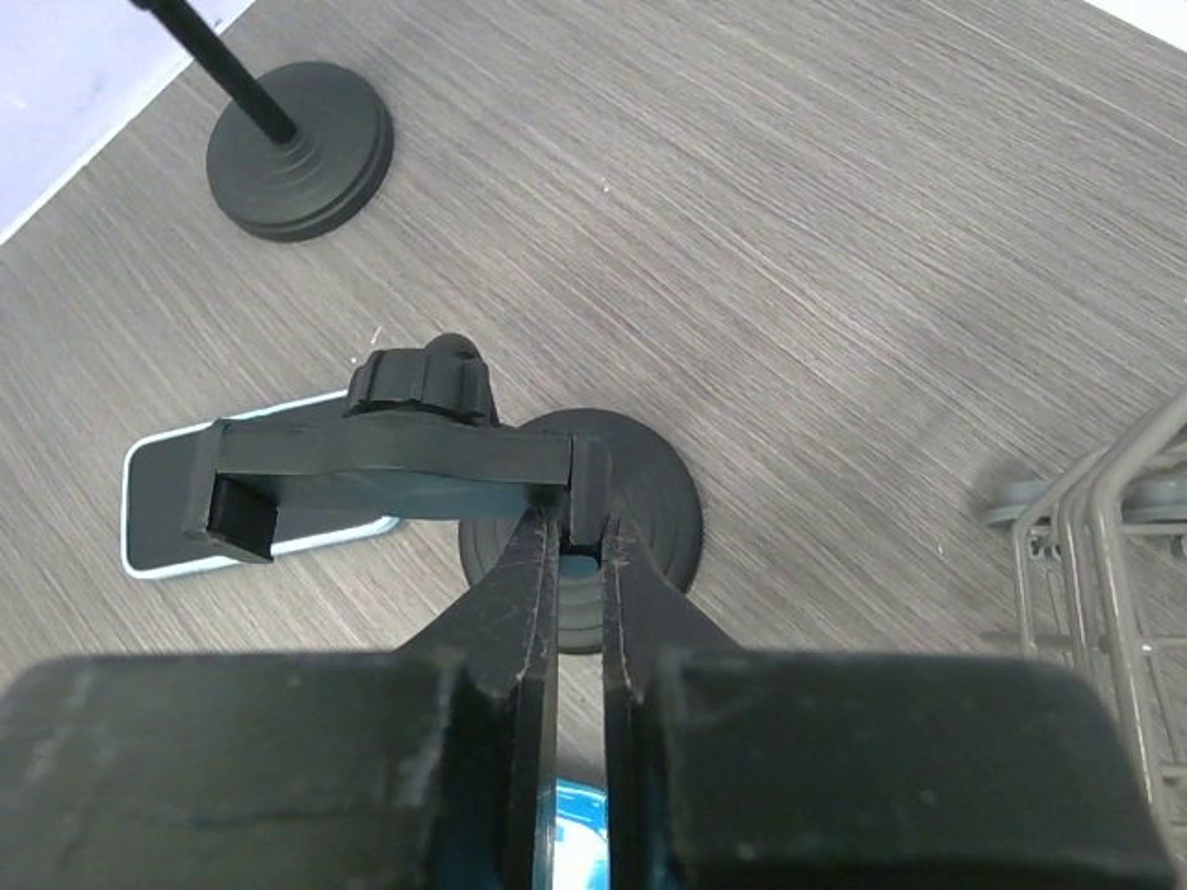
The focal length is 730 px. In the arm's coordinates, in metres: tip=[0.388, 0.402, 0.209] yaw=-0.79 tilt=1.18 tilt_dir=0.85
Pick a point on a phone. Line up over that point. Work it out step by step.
Phone: at (154, 547)
Spot straight below the gripper: (582, 531)
Gap right in the picture ≈ -0.255 m
Gap up in the picture ≈ 0.030 m (as if seen from straight overhead; perspective puts the point's pixel below the landing spot)
Picture right, in the arm's axes = (cos(yaw), sin(yaw)) = (cos(-0.79), sin(-0.79)) = (0.704, -0.710)
Picture up, in the arm's axes = (-sin(yaw), cos(yaw)) = (0.710, 0.704)
Move = gap right × picture right + gap up × picture up = -0.255 × (0.704, -0.710) + 0.030 × (0.710, 0.704) = (-0.158, 0.202) m
Target = tip + move = (0.388, 0.402) + (-0.158, 0.202) = (0.230, 0.604) m
Distance to move = √((-0.158)² + 0.202²) = 0.256 m
Already lined up (within 0.02 m)? 0.256 ≥ 0.02, so no
